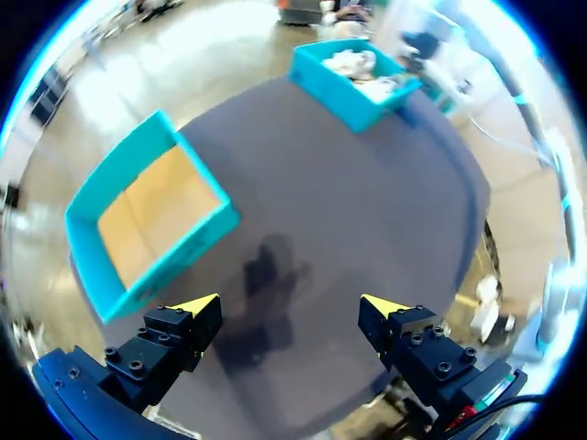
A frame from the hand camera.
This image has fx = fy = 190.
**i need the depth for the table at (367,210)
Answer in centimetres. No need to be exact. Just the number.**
47

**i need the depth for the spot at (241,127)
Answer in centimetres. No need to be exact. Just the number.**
46

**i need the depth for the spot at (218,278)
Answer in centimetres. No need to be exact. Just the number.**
39

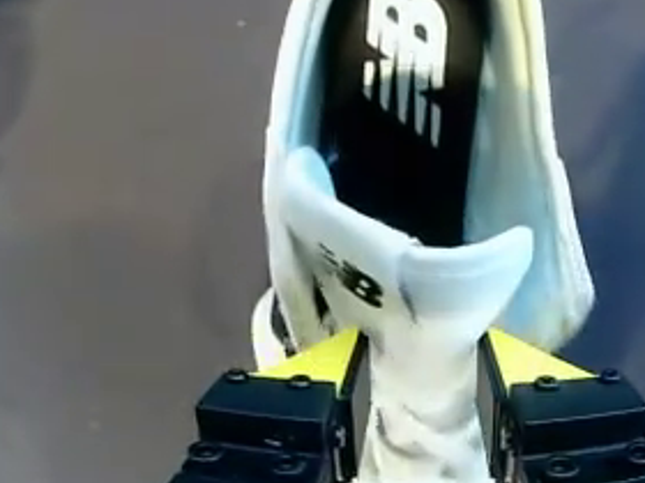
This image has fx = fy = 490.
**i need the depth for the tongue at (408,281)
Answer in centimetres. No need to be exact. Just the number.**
9

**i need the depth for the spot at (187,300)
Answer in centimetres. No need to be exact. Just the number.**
23

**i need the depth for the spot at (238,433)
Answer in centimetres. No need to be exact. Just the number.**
9

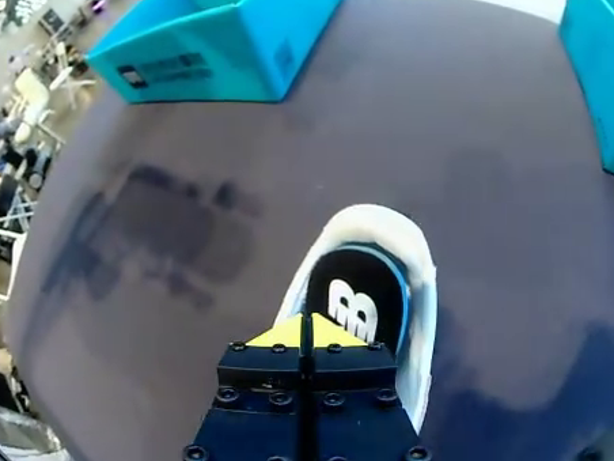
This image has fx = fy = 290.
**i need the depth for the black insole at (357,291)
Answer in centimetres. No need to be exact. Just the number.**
14

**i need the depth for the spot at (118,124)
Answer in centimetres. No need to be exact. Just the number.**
43

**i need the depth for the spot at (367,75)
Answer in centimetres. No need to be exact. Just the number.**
31

